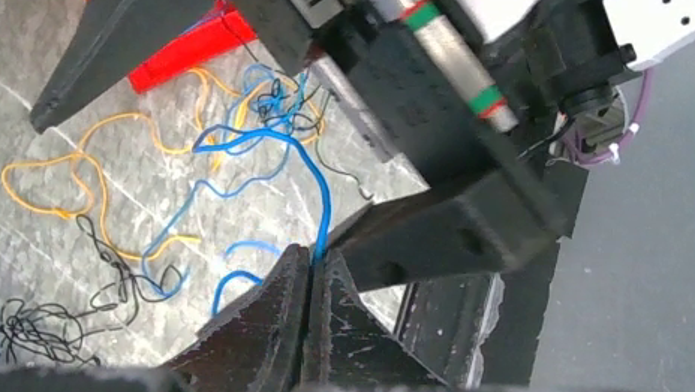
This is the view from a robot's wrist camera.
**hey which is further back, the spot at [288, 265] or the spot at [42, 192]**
I think the spot at [42, 192].

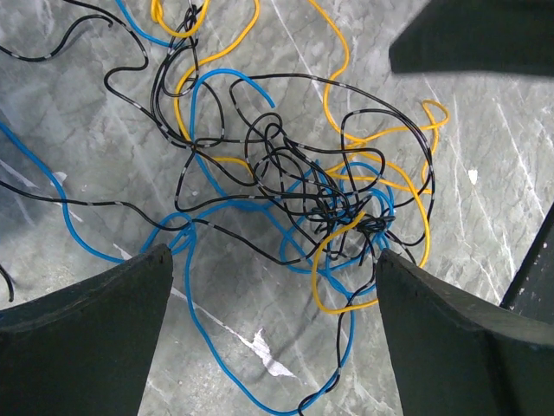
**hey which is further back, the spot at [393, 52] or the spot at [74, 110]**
I think the spot at [74, 110].

